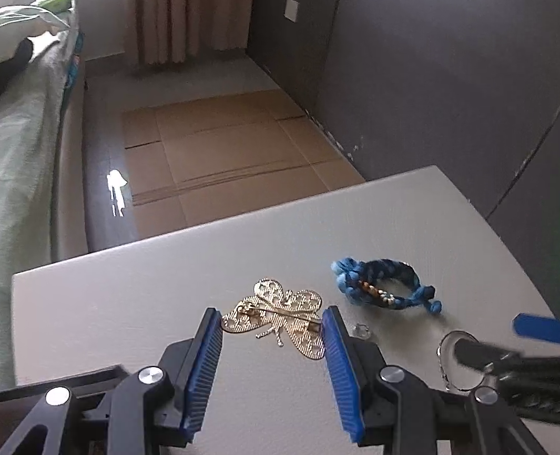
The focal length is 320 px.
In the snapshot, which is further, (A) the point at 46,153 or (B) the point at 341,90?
(B) the point at 341,90

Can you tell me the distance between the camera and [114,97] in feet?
3.85

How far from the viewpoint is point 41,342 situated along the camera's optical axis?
0.549ft

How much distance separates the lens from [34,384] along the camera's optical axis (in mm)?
106

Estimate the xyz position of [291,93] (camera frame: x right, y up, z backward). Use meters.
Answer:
(0.050, 0.561, -1.275)

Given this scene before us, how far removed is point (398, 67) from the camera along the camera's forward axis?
741 mm

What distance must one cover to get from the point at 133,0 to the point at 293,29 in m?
0.69

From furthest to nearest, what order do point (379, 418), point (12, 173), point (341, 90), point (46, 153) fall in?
point (341, 90)
point (46, 153)
point (12, 173)
point (379, 418)

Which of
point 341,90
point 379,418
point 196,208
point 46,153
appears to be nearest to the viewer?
point 379,418

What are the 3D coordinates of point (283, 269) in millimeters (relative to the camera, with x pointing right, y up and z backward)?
(3, -31, -237)

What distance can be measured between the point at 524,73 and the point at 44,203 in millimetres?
842

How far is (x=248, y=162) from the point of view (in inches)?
39.16

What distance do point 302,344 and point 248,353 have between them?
0.116 ft

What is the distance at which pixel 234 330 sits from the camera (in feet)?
0.65

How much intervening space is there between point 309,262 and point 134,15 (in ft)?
4.58

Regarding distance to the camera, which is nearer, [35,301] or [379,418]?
[379,418]

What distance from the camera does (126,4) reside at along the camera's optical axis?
1.01 meters

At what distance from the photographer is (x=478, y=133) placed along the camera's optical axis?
59.6 centimetres

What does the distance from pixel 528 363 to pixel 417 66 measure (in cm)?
77.3

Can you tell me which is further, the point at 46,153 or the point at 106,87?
the point at 106,87

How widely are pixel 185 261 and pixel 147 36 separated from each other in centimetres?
137.7

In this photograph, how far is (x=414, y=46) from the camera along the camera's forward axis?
0.67 metres

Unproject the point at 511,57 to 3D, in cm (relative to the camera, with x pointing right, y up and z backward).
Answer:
(46.3, 33.8, -45.2)
